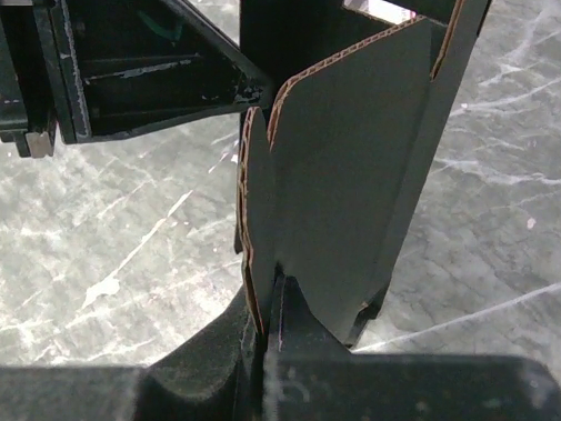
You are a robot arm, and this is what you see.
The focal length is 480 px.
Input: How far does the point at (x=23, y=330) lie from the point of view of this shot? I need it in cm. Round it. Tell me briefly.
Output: The point at (x=23, y=330) sits about 36 cm away.
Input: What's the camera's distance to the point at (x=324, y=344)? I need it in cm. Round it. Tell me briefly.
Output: It's roughly 9 cm from the lens.
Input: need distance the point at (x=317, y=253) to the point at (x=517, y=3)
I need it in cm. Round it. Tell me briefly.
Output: About 22 cm apart.
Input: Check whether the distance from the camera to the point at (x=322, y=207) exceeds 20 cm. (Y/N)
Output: N
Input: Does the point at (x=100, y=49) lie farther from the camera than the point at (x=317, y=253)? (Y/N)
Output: Y
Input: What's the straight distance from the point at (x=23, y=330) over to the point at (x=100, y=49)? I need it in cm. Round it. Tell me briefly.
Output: Straight line: 27 cm.
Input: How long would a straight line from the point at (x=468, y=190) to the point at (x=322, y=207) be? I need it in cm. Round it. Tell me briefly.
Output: My estimate is 16 cm.
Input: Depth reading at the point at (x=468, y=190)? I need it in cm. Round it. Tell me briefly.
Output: I'd estimate 26 cm.
